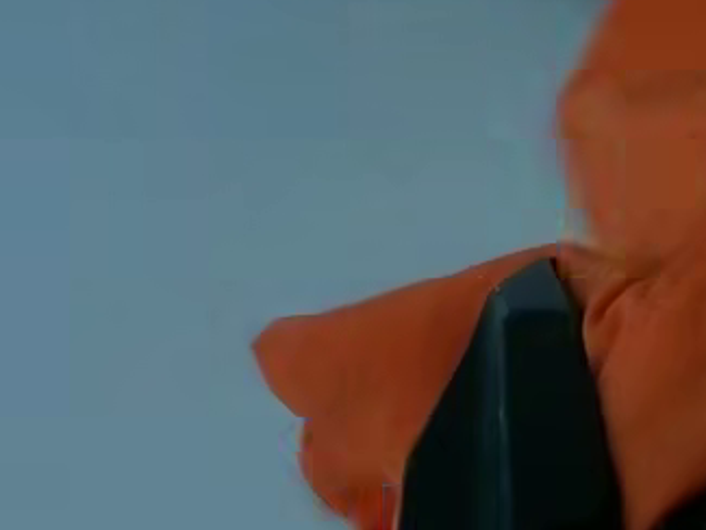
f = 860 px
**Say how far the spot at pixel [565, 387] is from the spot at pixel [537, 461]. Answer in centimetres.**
0.6 cm

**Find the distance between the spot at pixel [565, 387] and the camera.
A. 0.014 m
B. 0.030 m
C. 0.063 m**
C

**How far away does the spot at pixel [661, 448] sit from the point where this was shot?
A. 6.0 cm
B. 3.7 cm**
A

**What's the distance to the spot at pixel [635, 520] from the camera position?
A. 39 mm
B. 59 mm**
B

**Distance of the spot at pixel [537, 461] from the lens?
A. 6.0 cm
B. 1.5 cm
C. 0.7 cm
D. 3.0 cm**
A

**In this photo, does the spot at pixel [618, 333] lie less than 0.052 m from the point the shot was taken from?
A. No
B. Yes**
A

